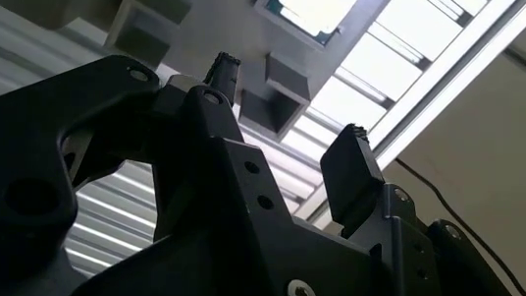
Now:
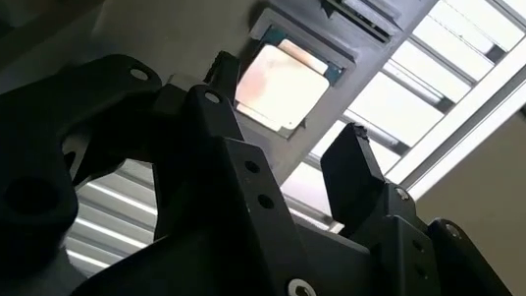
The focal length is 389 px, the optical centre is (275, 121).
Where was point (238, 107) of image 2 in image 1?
[282, 11]
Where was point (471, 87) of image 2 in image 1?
[487, 0]
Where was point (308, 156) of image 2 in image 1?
[338, 70]
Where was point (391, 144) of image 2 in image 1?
[413, 61]
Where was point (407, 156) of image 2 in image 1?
[428, 71]
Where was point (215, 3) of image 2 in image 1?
out of view
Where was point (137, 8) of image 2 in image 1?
out of view
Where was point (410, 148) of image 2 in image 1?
[431, 62]
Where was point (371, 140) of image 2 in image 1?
[396, 54]
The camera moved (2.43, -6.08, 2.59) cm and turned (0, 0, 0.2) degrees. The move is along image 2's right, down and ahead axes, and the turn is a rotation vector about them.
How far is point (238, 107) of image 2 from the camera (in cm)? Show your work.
Same point in image 1: (282, 11)
Lens distortion: small
With the camera's turn undone = (282, 11) rotated by (0, 0, -0.2) degrees = (282, 11)
Parallax in y = 11 - 107 = -96 px
Pixels from centre = 11 - 121 = -110 px
Depth = (focal length × move down - pixels from centre × move ahead) / parallax = (389 × (-6.08) - (-110) × 2.59) / (-96) = (-2365.12 - (-284.9)) / (-96) = -2080.22 / (-96) = 21.7 cm
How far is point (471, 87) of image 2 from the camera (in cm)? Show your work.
Same point in image 1: (487, 0)
Lens distortion: small
With the camera's turn undone = (487, 0) rotated by (0, 0, -0.2) degrees = (487, -1)
Parallax in y = -1 - 87 = -88 px
Pixels from centre = -1 - 121 = -122 px
Depth = (focal length × move down - pixels from centre × move ahead) / parallax = (389 × (-6.08) - (-122) × 2.59) / (-88) = (-2365.12 - (-315.98)) / (-88) = -2049.14 / (-88) = 23.3 cm
